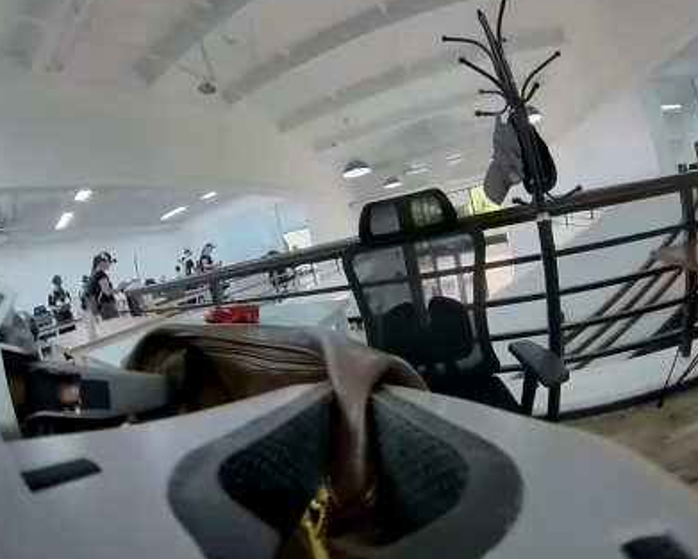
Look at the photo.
The spot at (x=320, y=254) is how far from the chair seen at (x=436, y=311), in millimetres? Just the number.
=> 704
Is the spot at (x=381, y=308) farther from the camera than the spot at (x=320, y=254), or is it the other way around?
=> spot at (x=320, y=254)
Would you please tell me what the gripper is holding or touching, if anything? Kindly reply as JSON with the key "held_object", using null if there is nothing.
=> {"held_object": "part of a brown leather-like item"}
How far is the spot at (x=150, y=34) from where the picture was taken, in millimetres? Just the number.
=> 1778
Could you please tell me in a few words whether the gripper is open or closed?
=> Partly open
Range to the chair seen at (x=436, y=311), in millimetres? Just the number.
=> 907
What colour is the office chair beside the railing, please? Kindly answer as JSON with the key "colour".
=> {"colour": "black"}
